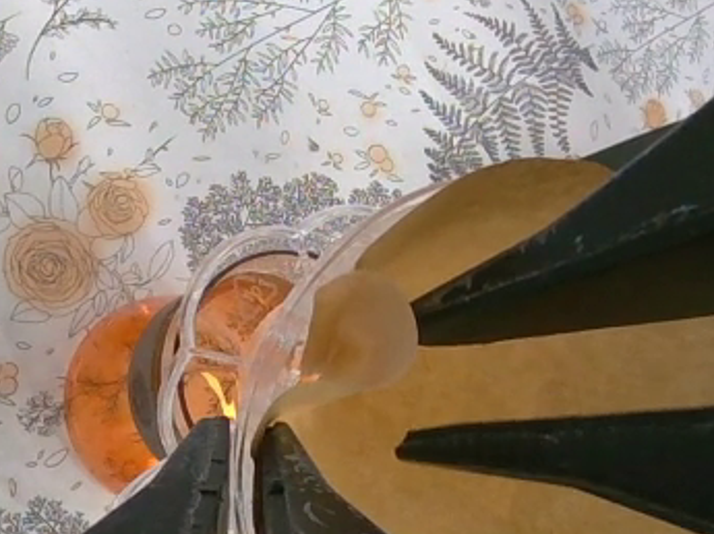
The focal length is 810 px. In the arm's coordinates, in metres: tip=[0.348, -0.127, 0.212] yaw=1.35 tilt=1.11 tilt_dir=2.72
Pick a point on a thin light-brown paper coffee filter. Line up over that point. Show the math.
Thin light-brown paper coffee filter: pixel (483, 526)
Going straight down, the gripper lands at: (243, 441)
Error right in the picture ≈ 0.046 m
Error up in the picture ≈ -0.015 m
Picture right, in the arm's axes = (cos(yaw), sin(yaw)) = (cos(1.35), sin(1.35)) = (0.219, 0.976)
Picture up, in the arm's axes = (-sin(yaw), cos(yaw)) = (-0.976, 0.219)
Move = error right * picture right + error up * picture up = 0.046 * (0.219, 0.976) + (-0.015) * (-0.976, 0.219) = (0.025, 0.042) m
New position = tip + move = (0.348, -0.127) + (0.025, 0.042) = (0.373, -0.085) m
Length of the move = sqrt(0.025^2 + 0.042^2) = 0.049 m
Lined up before the move (within 0.02 m)? 0.049 >= 0.02, so no
